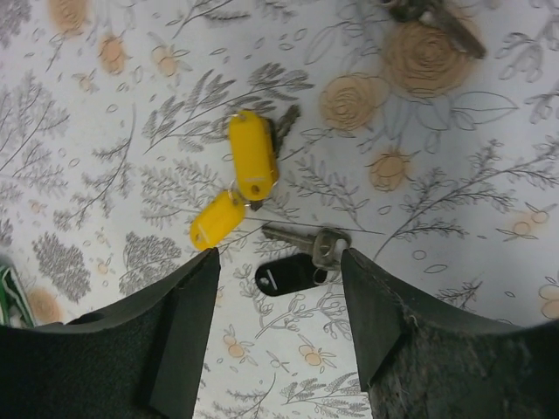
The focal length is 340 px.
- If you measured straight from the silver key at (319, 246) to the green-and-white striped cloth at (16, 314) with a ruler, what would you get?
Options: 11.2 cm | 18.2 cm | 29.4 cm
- 29.4 cm
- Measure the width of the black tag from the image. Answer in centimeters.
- 2.2 cm.
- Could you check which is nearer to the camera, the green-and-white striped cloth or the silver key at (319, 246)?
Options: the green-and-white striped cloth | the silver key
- the silver key
